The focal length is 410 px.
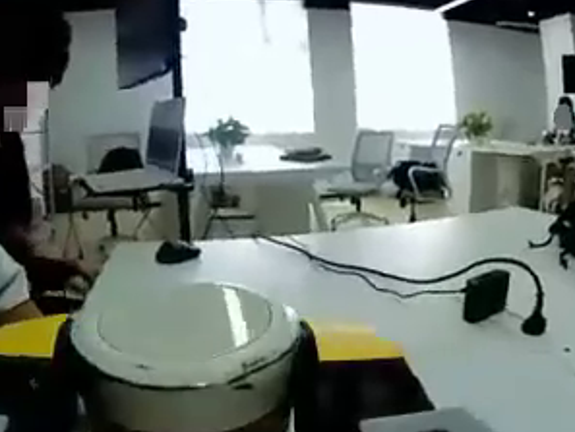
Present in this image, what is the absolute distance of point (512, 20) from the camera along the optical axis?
516.8 centimetres

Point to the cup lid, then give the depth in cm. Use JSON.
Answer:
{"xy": [186, 355], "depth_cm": 8.6}

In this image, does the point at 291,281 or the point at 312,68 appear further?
the point at 312,68

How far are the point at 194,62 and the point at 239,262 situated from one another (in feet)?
14.147

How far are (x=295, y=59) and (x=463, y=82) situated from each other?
2.463 m

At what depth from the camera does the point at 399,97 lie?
524.3cm

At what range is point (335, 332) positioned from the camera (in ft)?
0.345

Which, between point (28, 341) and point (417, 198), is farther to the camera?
point (417, 198)

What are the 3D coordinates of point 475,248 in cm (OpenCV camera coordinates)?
(43.0, 8.9, 85.9)

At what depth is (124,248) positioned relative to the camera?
864mm

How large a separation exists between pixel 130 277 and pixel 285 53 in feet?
15.395

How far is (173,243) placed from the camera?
834 mm

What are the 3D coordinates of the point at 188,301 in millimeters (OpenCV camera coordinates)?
(-26, 24, 109)

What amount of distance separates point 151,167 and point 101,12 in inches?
148.48

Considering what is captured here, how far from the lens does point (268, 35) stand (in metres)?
4.782

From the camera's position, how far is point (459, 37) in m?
5.132

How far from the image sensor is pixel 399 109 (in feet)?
17.262

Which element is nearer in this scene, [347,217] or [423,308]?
[423,308]
